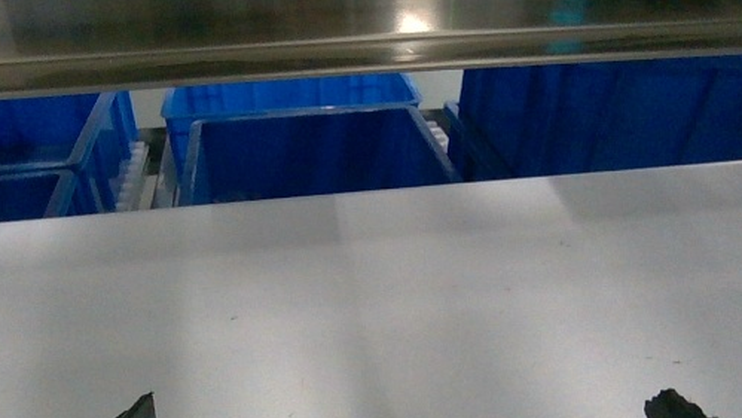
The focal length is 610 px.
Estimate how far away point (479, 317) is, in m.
0.24
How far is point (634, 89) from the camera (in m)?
0.55
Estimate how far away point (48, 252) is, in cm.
26.7
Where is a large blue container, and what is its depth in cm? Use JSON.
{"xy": [360, 149], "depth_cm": 98.1}
